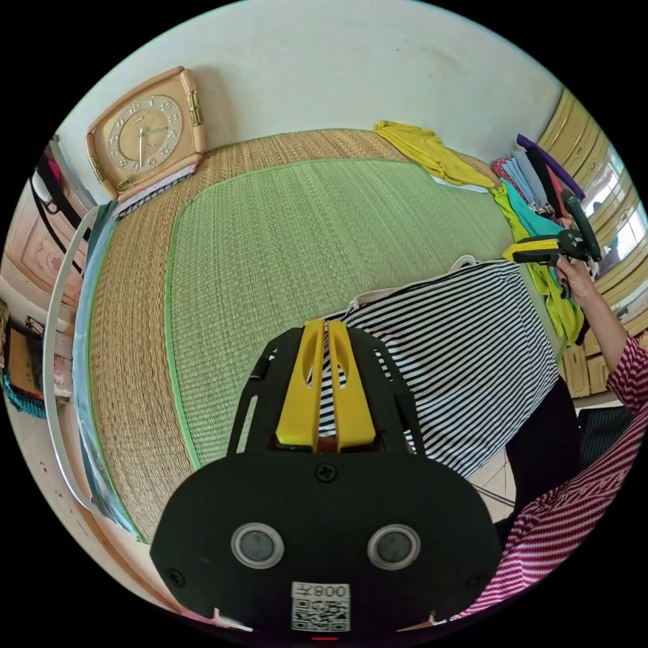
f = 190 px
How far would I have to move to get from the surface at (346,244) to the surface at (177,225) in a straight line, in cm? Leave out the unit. 48.1
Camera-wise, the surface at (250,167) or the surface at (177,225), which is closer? surface at (177,225)
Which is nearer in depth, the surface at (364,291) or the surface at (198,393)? surface at (198,393)
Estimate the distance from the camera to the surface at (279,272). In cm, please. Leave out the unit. 36.8
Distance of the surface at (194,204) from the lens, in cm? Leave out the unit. 41.3
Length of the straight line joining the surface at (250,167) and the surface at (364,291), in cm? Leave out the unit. 60.3
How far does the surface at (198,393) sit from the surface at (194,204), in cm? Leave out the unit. 53.9
